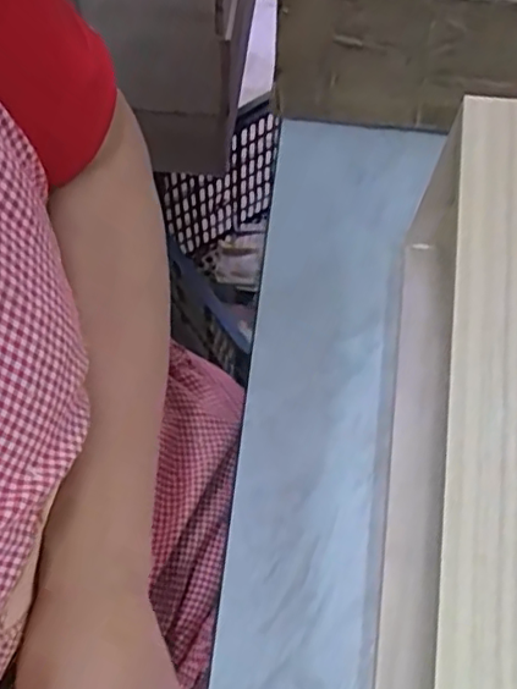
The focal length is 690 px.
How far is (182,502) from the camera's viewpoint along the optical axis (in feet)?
1.369

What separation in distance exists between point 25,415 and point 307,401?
23.4 centimetres

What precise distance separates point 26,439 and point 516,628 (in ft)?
0.653

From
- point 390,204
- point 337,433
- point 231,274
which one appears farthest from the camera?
point 231,274

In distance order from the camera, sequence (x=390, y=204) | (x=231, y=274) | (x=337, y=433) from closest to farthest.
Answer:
(x=337, y=433) → (x=390, y=204) → (x=231, y=274)

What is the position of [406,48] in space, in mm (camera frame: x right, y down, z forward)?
(86, -174, 470)

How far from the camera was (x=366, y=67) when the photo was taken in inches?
19.14

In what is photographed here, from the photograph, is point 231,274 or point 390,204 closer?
point 390,204

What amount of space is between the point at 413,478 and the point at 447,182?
0.171m

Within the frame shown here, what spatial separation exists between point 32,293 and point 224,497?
0.256 m

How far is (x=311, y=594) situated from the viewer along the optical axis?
0.386 meters

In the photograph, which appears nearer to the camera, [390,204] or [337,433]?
[337,433]

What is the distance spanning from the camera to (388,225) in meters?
0.496

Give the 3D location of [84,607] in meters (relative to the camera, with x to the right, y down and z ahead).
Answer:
(-0.078, 0.119, 0.289)

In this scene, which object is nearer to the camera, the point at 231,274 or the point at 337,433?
the point at 337,433

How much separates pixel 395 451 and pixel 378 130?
238 mm

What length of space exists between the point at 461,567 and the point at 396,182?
30.7cm

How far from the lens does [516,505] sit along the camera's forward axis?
0.925ft

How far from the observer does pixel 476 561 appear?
276 mm

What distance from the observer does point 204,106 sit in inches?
27.50

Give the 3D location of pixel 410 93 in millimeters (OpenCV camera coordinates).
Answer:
(95, -157, 497)

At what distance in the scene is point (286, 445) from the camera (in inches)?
16.59

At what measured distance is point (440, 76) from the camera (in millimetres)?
485
